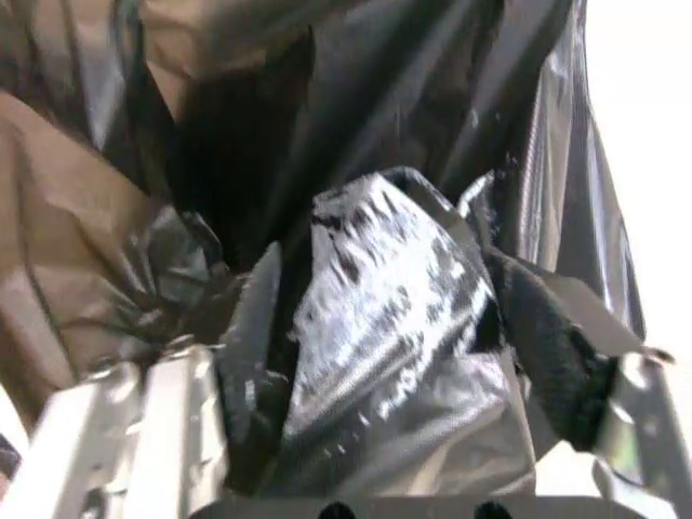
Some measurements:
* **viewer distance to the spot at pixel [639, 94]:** 191 mm
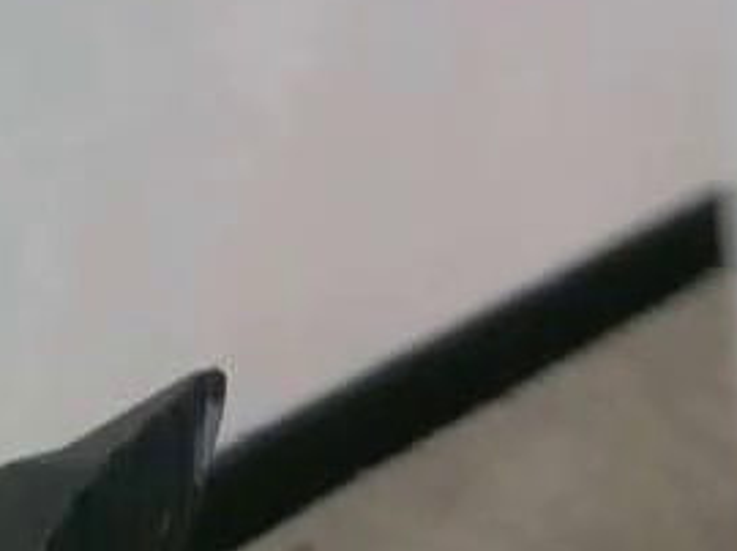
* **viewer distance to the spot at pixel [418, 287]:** 579 mm
